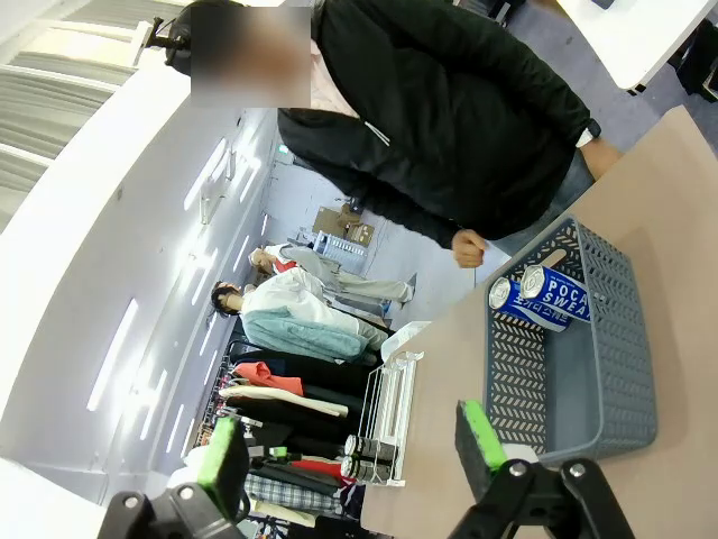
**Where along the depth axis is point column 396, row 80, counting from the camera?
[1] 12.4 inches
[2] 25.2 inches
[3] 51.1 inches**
2

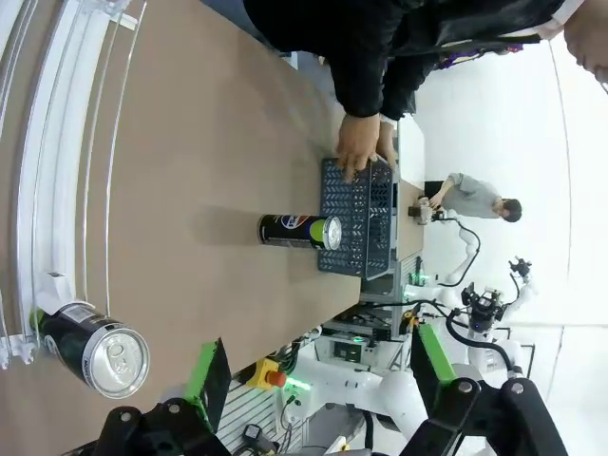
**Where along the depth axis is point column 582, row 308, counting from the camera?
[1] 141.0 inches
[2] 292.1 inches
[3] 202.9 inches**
1

